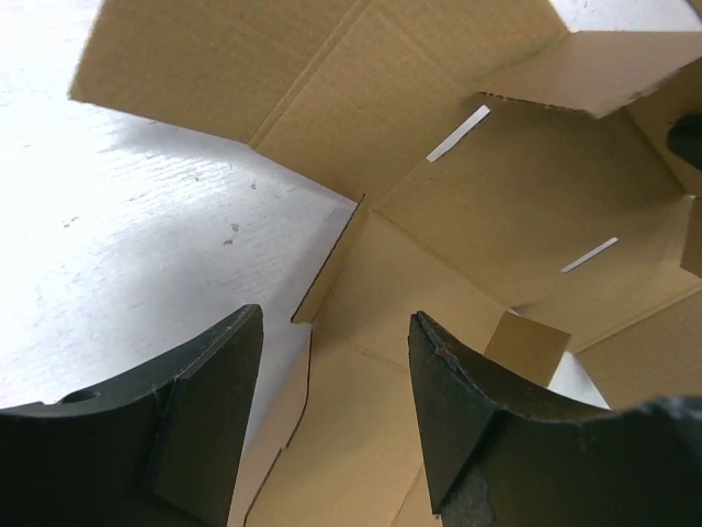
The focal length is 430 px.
When the spot at (509, 377) and the spot at (360, 71) are compared by distance to the camera, the closer is the spot at (509, 377).
When the spot at (246, 202) and the spot at (218, 391) are compared by distance to the camera, the closer is the spot at (218, 391).
When the spot at (128, 248) and the spot at (351, 342) are compared by distance to the camera, the closer is the spot at (128, 248).
In the real scene, the spot at (509, 377) and the spot at (246, 202) are separated by 13.5 cm, point to point.
The estimated depth of the spot at (180, 471) from the camera is 8.1 cm.
As the crow flies, the spot at (180, 471) to the spot at (128, 248) is 11.6 cm.
The straight-line distance between the spot at (360, 71) and the spot at (351, 342) is 11.6 cm.
